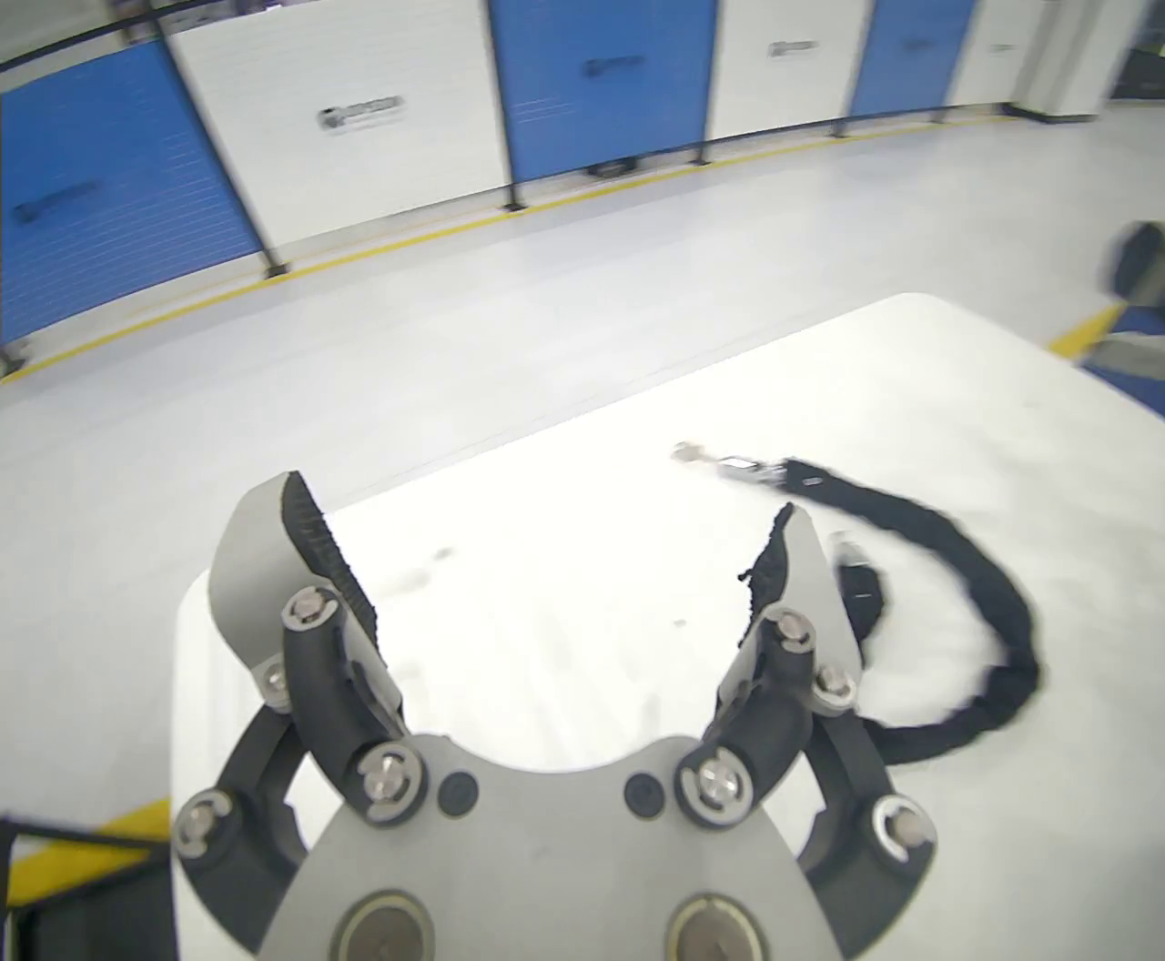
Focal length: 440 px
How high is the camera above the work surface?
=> about 31.5 cm
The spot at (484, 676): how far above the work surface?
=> about 3.5 cm
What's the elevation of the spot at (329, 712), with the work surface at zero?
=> about 24.2 cm
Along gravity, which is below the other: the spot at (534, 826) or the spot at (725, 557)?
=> the spot at (725, 557)
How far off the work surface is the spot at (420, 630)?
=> about 3.5 cm
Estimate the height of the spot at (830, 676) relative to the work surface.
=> about 22.8 cm
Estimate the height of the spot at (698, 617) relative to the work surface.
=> about 0.0 cm
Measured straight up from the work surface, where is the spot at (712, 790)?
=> about 24.6 cm
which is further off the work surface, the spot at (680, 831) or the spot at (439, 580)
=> the spot at (680, 831)
